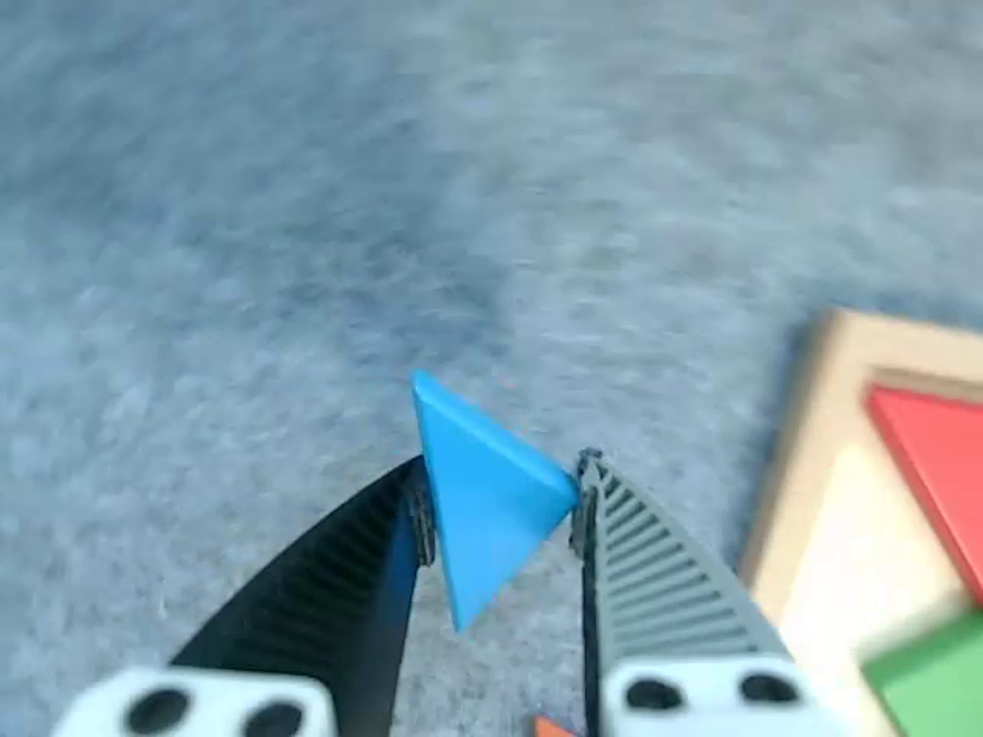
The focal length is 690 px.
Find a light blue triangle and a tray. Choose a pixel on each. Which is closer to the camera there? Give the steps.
Light blue triangle: at (484, 496), depth ≈ 12.0 cm
Tray: at (799, 470), depth ≈ 14.9 cm
Comparison: 12.0 < 14.9
Closer: light blue triangle
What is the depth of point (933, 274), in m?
0.15
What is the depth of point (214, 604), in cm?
16.5
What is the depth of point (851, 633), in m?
0.17
